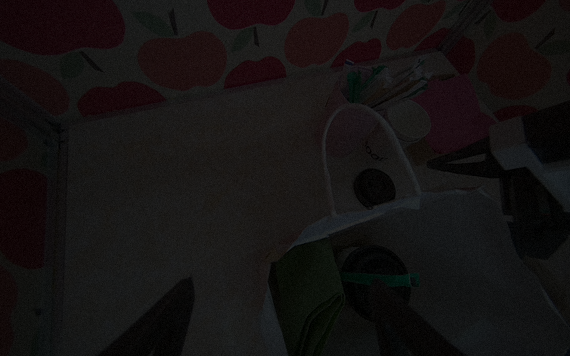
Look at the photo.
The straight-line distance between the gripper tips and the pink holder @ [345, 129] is 0.357 m.
